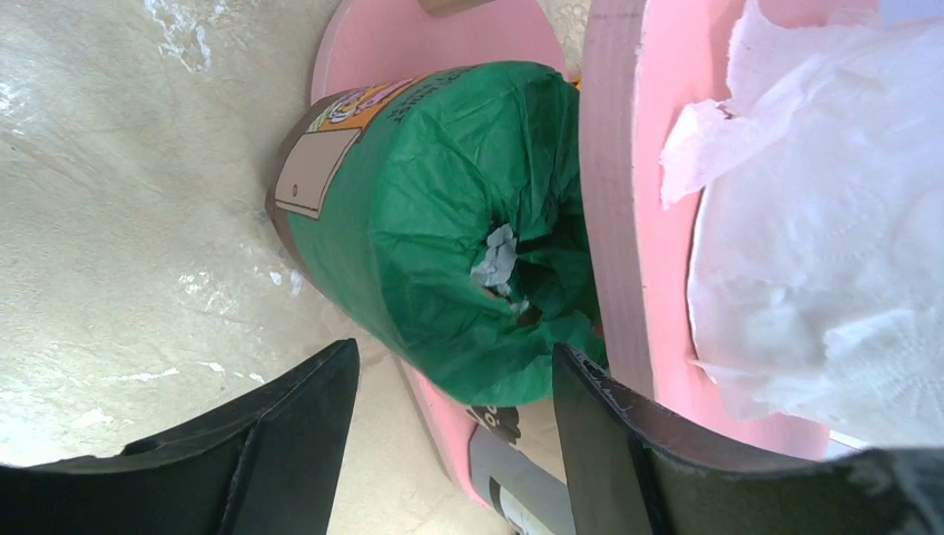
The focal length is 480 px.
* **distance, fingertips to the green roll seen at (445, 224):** 4 centimetres
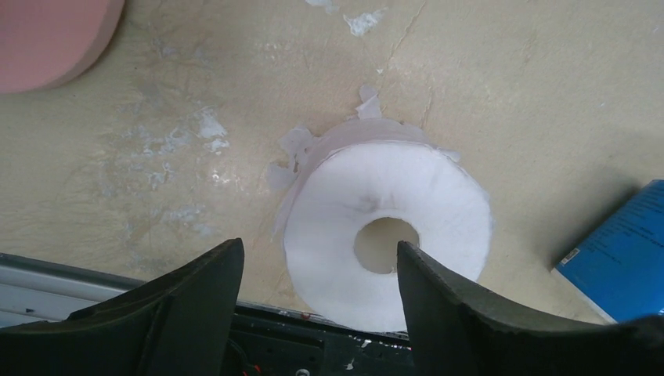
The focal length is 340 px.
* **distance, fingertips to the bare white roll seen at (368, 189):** 4 centimetres
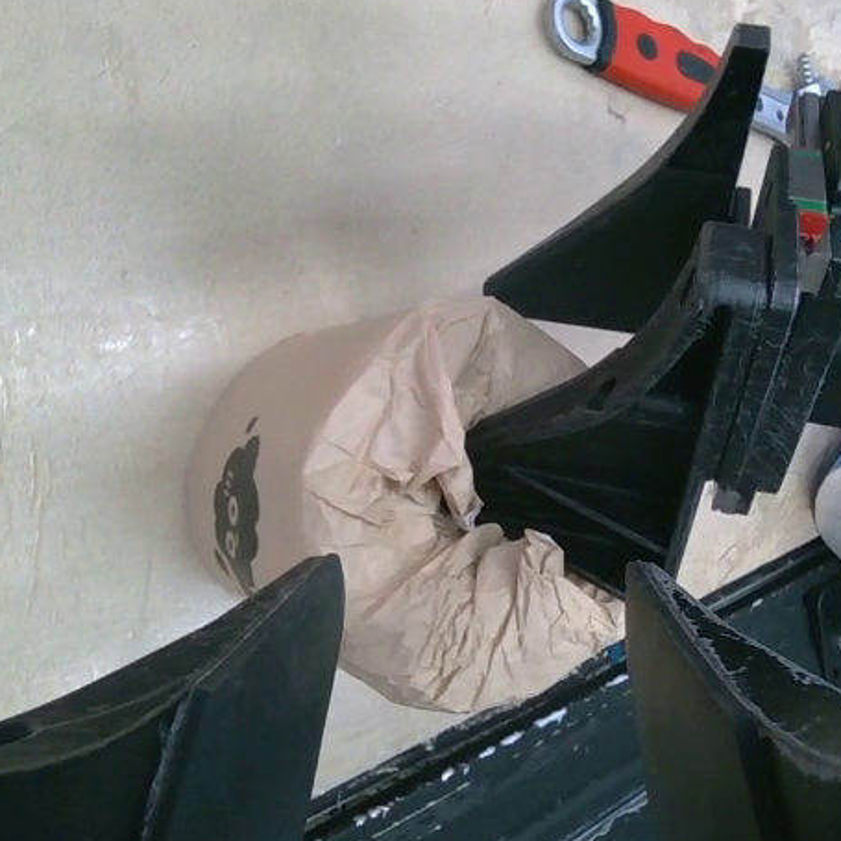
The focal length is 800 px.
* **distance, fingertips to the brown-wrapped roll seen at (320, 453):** 5 centimetres
